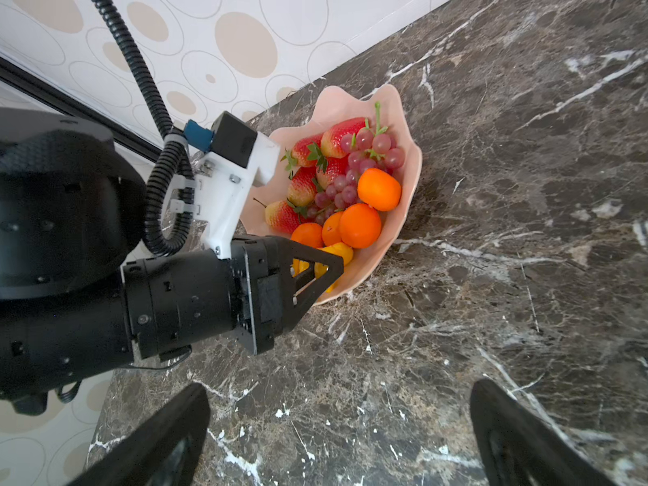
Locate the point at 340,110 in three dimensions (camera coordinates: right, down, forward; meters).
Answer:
(0.021, -0.151, 0.329)

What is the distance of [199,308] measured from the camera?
0.17 meters

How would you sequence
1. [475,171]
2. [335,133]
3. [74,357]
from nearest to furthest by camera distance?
[74,357] < [475,171] < [335,133]

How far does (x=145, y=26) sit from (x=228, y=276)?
51.7cm

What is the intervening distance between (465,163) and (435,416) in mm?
217

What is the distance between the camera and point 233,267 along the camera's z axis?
18.3 centimetres

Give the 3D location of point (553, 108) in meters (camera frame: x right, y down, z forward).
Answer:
(0.204, -0.112, 0.227)

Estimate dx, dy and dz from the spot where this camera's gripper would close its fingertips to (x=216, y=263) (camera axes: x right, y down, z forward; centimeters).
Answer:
(-7.5, -3.7, 8.9)

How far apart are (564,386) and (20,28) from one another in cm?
88.3

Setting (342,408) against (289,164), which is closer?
(342,408)

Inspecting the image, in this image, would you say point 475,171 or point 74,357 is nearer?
point 74,357

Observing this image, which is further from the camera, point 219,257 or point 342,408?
point 342,408

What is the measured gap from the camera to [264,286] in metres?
0.17

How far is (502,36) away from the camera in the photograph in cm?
28.1

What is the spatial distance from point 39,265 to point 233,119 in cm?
12.6

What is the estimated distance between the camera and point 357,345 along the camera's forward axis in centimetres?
27.4

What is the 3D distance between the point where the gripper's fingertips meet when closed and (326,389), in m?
0.21

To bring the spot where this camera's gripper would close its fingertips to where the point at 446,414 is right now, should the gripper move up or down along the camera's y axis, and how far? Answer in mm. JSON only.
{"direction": "down", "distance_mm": 77}

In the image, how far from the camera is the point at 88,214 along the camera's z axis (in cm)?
11.7

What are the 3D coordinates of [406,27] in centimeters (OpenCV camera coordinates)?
(12.0, -29.0, 38.1)

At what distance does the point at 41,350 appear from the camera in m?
0.13

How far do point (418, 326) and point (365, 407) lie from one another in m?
0.09

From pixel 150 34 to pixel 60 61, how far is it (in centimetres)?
22.7

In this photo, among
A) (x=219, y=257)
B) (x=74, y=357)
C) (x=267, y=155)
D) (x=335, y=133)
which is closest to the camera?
(x=74, y=357)

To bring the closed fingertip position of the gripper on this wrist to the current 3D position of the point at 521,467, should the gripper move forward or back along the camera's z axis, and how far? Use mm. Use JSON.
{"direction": "back", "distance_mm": 27}

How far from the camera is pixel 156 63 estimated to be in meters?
0.53

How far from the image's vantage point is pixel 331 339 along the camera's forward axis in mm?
296
